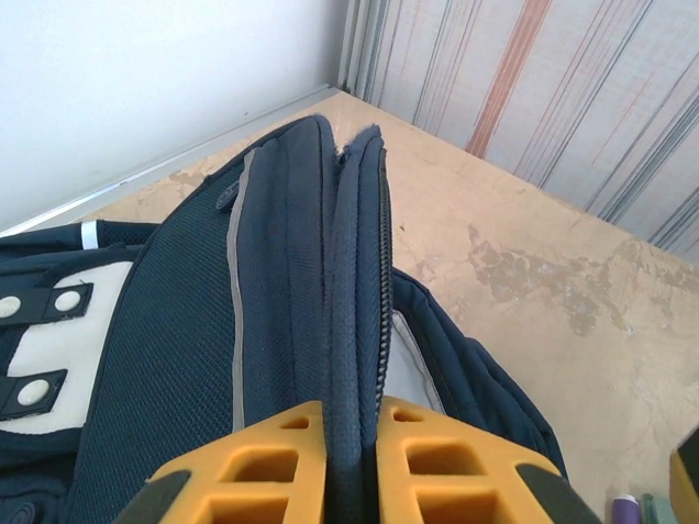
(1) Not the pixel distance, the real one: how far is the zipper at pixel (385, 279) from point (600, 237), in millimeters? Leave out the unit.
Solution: 556
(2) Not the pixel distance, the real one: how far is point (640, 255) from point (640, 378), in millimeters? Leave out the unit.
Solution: 197
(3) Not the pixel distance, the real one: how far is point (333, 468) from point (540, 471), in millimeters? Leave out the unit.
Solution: 31
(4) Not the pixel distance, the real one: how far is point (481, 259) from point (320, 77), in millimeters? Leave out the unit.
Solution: 500
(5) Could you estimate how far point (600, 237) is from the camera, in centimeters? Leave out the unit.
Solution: 54.7
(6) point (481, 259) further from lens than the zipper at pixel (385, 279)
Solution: yes
